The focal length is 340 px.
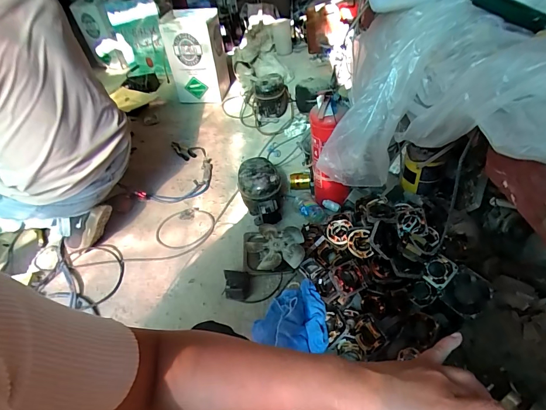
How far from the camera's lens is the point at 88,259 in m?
1.163

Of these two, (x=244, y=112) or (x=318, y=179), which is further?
(x=244, y=112)

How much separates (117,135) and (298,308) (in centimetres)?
72.3

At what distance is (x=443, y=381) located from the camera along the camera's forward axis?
0.938 feet

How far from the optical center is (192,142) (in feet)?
5.237

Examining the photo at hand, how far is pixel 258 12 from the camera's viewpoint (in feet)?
6.955

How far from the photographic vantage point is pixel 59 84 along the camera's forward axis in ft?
2.940

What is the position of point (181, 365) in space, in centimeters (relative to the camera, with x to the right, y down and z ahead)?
(-8.8, 15.6, 33.7)

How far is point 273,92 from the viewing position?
1612mm

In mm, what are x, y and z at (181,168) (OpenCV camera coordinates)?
(-391, -154, 1486)

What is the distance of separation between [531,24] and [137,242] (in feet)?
3.888

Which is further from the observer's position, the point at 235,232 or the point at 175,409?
the point at 235,232

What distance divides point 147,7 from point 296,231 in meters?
1.425

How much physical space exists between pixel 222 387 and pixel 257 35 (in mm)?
2307

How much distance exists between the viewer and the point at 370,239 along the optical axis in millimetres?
880

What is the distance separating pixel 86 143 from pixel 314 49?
69.06 inches

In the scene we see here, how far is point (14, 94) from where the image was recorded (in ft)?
2.800

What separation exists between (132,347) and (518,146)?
0.425 m

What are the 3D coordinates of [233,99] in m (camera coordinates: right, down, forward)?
(-0.214, -0.575, 1.879)

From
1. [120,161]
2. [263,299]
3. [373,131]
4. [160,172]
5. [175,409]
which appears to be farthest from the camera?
[160,172]

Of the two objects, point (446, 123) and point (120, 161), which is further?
point (120, 161)

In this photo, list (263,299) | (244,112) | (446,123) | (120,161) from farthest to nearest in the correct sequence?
1. (244,112)
2. (120,161)
3. (263,299)
4. (446,123)

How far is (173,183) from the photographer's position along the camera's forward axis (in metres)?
1.397
